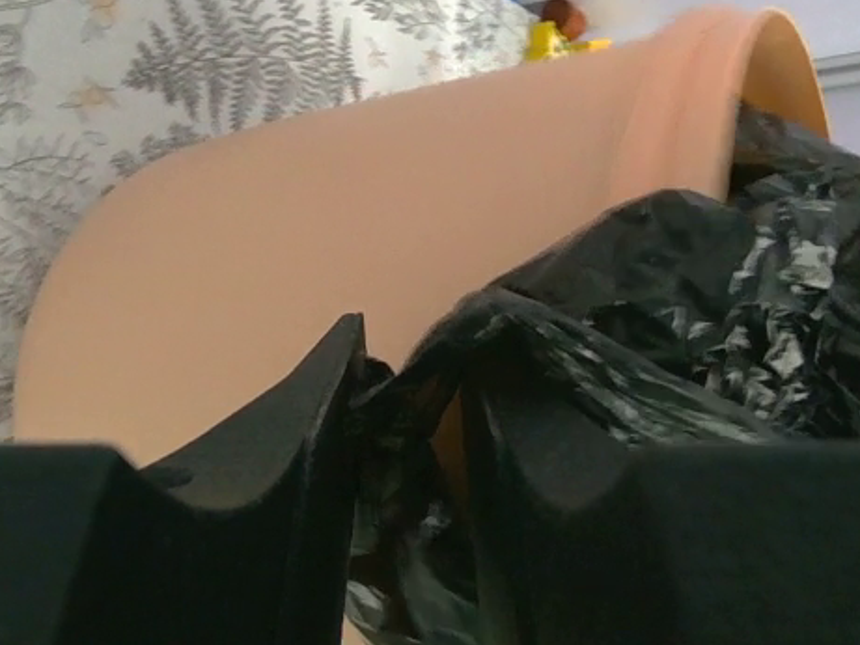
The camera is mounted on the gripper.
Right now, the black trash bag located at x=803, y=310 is 6.8 cm from the gripper tips.
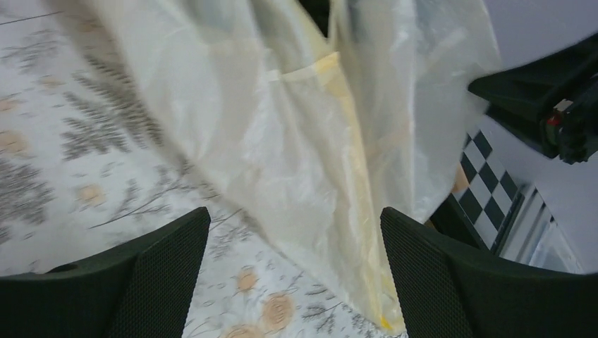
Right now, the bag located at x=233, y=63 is 14.1 cm from the gripper tips.
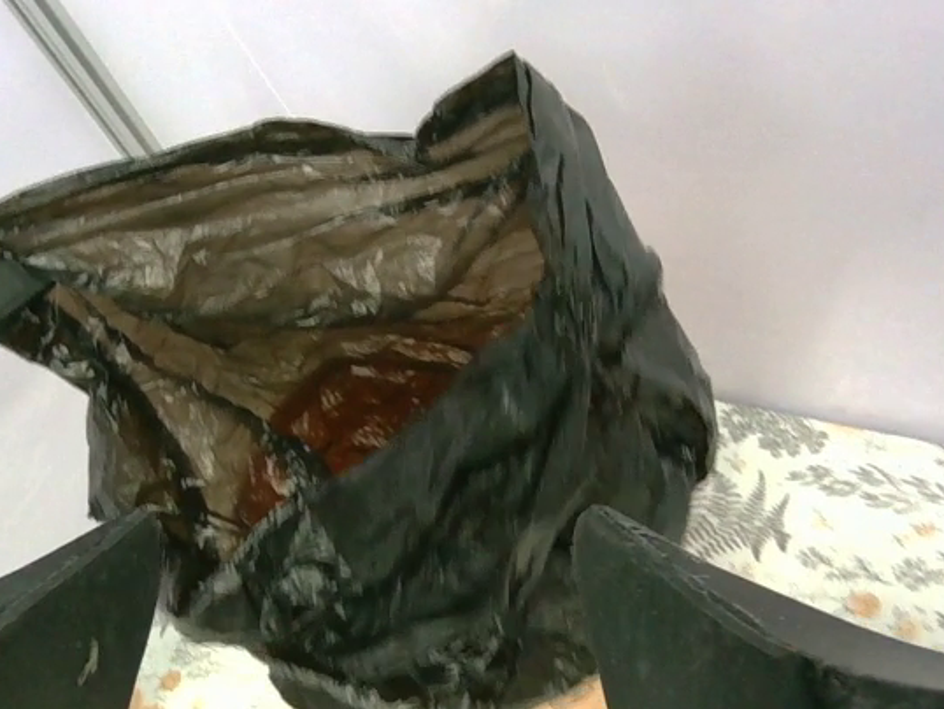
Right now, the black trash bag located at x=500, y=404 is 10.1 cm from the gripper tips.
